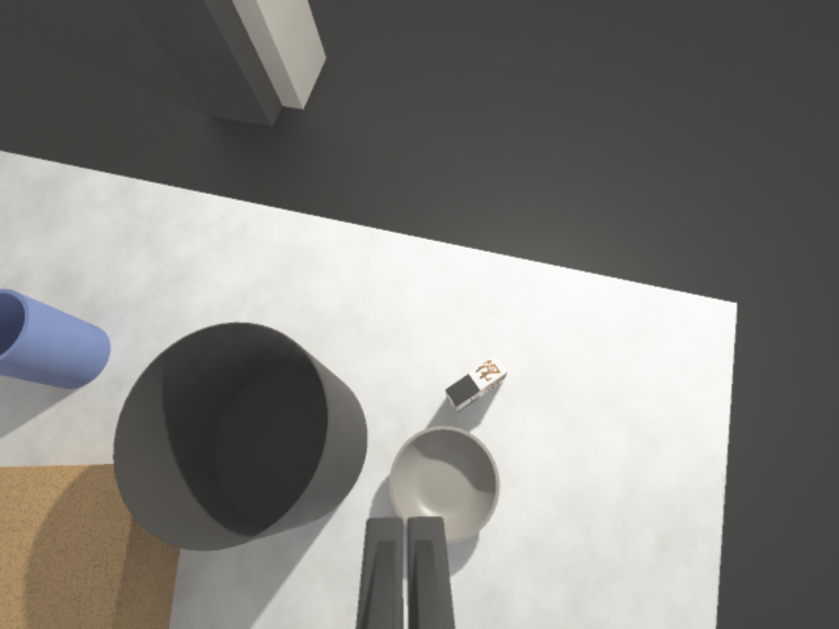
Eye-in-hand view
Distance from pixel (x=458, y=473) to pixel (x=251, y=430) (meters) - 0.200 meters
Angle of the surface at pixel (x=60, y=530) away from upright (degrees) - 90°
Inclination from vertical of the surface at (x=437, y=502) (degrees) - 89°
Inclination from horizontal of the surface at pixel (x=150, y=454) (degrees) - 90°
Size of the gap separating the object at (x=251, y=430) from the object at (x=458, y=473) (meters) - 0.029 meters
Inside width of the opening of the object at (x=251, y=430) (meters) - 0.146 meters
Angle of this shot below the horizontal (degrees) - 70°
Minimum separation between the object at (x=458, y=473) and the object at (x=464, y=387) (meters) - 0.016 meters
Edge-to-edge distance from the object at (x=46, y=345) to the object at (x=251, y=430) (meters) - 0.144 meters
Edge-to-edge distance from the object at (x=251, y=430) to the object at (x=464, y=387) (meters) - 0.079 meters
